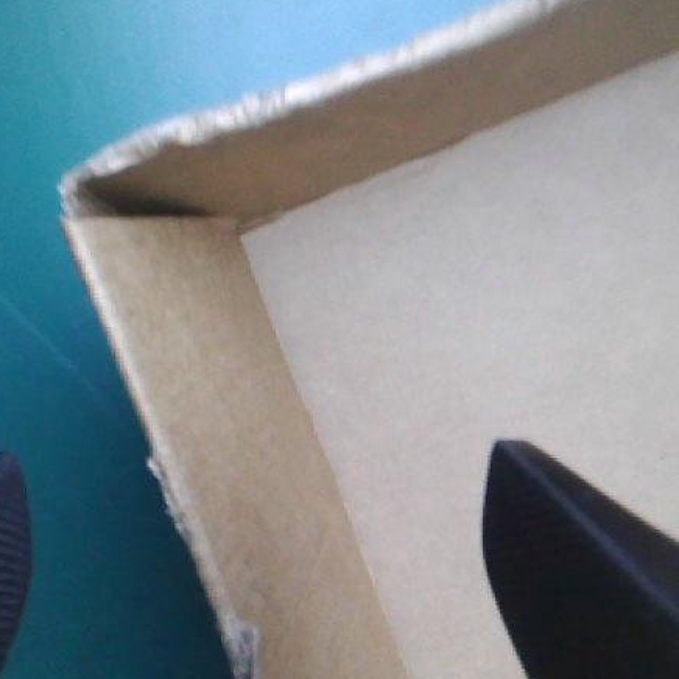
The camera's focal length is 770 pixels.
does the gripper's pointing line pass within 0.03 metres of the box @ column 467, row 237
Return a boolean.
False

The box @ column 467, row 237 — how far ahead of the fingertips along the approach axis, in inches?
4.9 inches

